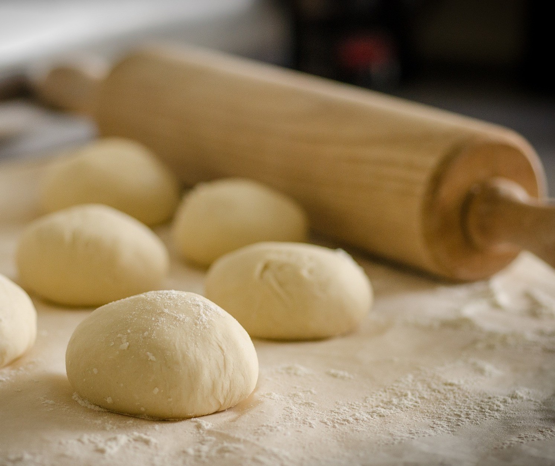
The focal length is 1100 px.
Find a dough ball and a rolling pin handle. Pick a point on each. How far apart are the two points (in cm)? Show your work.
Dough ball: at (162, 357), depth ≈ 37.1 cm
Rolling pin handle: at (71, 84), depth ≈ 67.6 cm
Difference in the image plane ≈ 16.0 cm
Depth difference = 67.6 - 37.1 = 30.5 cm
Straight-line distance = √(difference in the image plane² + depth difference²) = √(16.0² + 30.5²) = 34.4 cm
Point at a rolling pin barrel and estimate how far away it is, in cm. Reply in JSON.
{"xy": [323, 151], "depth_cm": 52.9}
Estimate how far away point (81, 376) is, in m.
0.376
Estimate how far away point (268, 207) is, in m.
0.511
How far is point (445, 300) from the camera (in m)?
0.484
